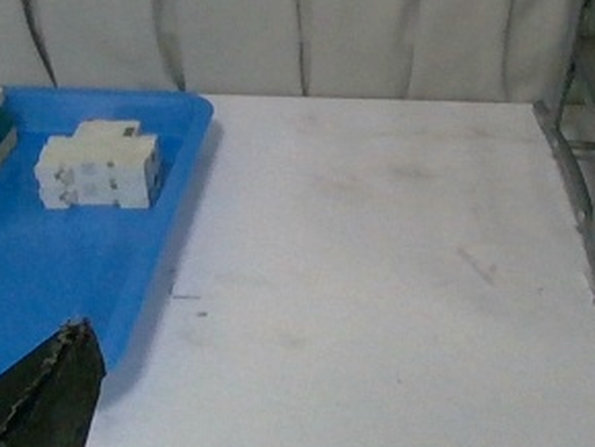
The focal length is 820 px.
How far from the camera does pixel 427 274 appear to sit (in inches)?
20.90

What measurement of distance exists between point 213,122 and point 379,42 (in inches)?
6.26

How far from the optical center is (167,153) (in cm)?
65.6

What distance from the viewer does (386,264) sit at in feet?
1.779

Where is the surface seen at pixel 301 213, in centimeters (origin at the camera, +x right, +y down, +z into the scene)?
(0.4, -0.8, 59.0)

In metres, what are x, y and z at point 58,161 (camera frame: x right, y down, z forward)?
(-0.167, -0.044, 0.585)

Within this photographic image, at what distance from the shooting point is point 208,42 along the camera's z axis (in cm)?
69.7

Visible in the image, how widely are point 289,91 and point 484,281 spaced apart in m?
0.286

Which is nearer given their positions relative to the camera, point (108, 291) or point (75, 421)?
point (75, 421)

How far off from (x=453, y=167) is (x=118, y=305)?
0.292m

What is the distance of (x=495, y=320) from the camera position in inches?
19.46

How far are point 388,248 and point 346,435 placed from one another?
162 mm

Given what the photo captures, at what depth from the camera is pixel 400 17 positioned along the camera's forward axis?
0.681m

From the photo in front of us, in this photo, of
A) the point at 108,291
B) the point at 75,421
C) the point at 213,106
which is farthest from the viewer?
the point at 213,106

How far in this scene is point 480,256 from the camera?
1.790 ft

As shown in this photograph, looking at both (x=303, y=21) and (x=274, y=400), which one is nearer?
(x=274, y=400)

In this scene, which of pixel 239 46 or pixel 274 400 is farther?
pixel 239 46

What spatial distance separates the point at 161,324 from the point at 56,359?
41.2 cm

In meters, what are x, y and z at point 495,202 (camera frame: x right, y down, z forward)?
(0.146, -0.015, 0.598)

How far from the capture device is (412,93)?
2.383 feet

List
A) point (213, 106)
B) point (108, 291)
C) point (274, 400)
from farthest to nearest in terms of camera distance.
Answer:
point (213, 106) > point (108, 291) > point (274, 400)

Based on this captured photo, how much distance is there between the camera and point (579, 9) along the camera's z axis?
621 mm

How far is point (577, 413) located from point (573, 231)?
0.544ft
